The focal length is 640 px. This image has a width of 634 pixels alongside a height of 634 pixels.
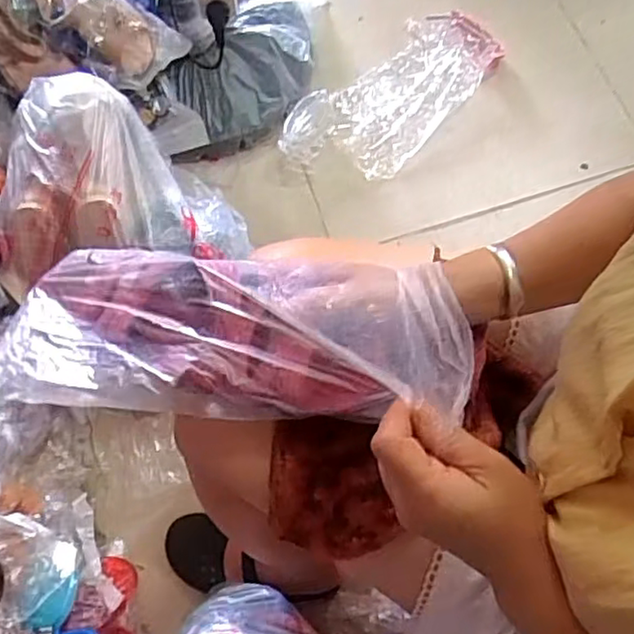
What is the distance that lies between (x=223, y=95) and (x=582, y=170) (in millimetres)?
650

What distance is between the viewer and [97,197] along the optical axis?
834 millimetres

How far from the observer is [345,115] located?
1.158 metres

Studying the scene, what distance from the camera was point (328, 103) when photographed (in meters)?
1.146

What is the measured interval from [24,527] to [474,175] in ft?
2.940

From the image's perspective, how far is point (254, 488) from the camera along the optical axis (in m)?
0.519

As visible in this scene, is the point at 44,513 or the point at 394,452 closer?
the point at 394,452

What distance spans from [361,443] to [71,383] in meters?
0.216

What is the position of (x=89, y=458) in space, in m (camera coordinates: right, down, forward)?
(-0.322, 0.201, 0.903)

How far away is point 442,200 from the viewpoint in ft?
3.692

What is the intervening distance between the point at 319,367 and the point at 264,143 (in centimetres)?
81.8

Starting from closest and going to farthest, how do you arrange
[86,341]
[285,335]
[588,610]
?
[588,610]
[285,335]
[86,341]

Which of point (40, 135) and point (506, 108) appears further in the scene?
point (506, 108)

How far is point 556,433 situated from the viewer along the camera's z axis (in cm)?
36.6

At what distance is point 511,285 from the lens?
462mm

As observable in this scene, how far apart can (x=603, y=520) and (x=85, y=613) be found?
68.7 cm

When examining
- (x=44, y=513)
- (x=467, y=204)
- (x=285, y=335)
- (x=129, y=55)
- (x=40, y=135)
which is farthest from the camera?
(x=467, y=204)

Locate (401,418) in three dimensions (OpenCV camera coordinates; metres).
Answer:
(0.046, 0.056, 0.354)

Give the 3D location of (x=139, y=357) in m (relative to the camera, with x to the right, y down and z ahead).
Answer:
(-0.127, 0.029, 0.459)

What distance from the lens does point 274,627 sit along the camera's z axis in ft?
2.477

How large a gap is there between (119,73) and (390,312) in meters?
0.771

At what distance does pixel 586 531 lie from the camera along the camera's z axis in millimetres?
323

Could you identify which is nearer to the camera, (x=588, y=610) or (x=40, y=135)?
(x=588, y=610)
